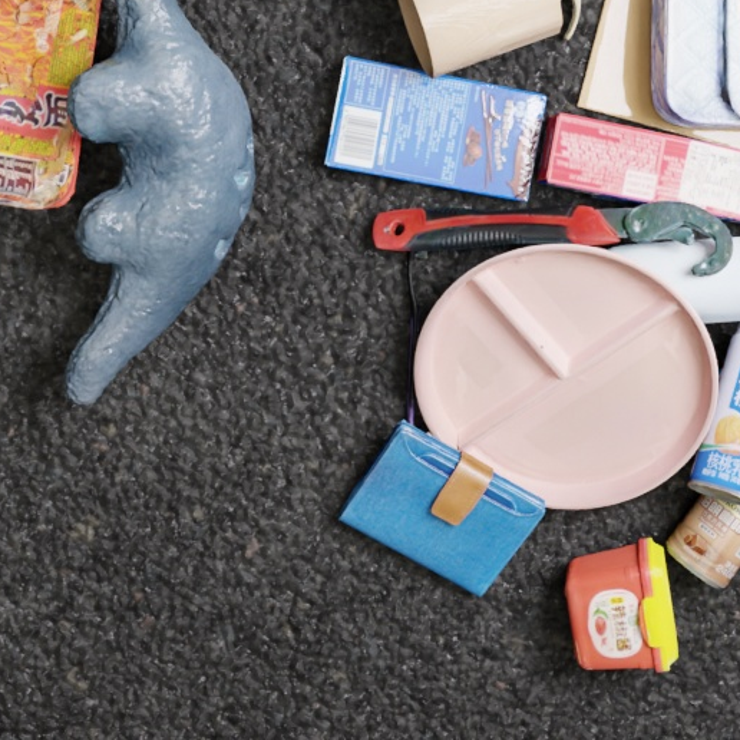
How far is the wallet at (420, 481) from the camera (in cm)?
101.3
